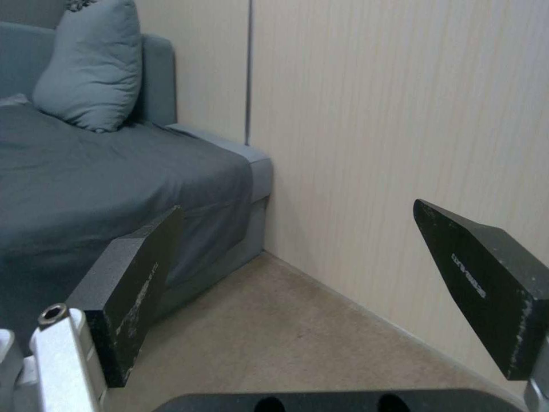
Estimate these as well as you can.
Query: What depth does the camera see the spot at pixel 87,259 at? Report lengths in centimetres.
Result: 50.8 centimetres.
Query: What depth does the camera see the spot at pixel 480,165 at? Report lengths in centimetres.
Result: 60.4 centimetres.
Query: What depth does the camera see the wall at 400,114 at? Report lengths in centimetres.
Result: 68.7 centimetres.
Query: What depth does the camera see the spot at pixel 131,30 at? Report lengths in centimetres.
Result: 105.3 centimetres.
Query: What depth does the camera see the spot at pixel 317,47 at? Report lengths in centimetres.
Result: 78.5 centimetres.
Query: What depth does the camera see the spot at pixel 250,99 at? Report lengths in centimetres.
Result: 96.2 centimetres.
